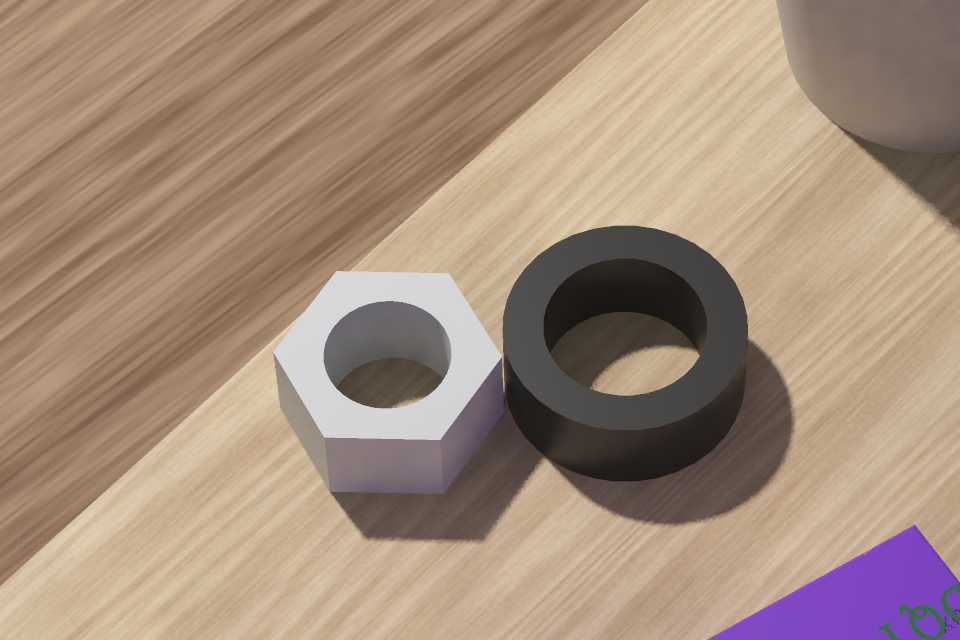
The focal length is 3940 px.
How far off is the nut at column 381, row 330 from whoever took this picture? [m] No need to be exact.
0.78

Depth estimate for point column 390, row 353, please. [m] No need to be exact.
0.79

how far away is point column 958, row 343 from point column 324, row 333
[m] No need to be exact.
0.13

Need depth of point column 761, row 512 from the camera. [m] No need to be exact.
0.77

